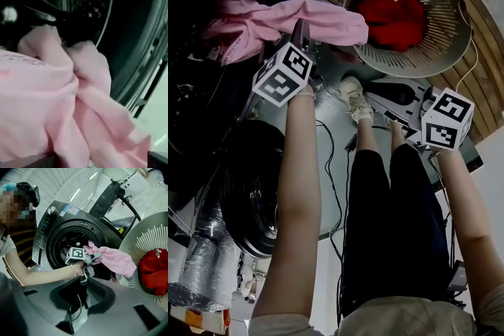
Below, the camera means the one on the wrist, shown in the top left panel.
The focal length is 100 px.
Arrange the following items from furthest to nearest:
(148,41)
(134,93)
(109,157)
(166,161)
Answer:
(134,93) → (148,41) → (109,157) → (166,161)

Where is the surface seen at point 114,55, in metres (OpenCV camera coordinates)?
(0.048, -0.048, 0.163)

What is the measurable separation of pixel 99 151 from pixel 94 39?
0.189m

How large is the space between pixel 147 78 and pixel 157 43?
0.076 meters

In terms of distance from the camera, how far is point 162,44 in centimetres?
16.5

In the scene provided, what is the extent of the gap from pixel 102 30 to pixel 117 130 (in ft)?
0.583

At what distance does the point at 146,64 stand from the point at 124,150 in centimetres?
16.0

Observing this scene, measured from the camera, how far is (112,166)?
0.265ft

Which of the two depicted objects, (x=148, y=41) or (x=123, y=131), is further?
(x=148, y=41)

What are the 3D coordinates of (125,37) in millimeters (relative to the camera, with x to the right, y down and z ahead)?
(61, -74, 147)

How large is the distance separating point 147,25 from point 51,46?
12.7 cm

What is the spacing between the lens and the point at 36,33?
4.45 inches

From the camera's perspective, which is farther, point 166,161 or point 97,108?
point 97,108

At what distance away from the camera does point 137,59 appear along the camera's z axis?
14.6 centimetres

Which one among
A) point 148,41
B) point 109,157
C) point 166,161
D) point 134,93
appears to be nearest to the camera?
point 166,161

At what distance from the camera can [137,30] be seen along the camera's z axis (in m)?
0.131

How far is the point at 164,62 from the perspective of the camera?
1.947 ft

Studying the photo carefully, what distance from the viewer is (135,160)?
0.261 ft

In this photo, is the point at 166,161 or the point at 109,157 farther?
the point at 109,157

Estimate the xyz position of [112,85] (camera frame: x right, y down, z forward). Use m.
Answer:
(0.045, 0.002, 0.157)

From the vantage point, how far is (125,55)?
0.481ft

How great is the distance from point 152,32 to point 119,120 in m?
0.140

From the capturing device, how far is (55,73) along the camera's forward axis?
0.300 ft
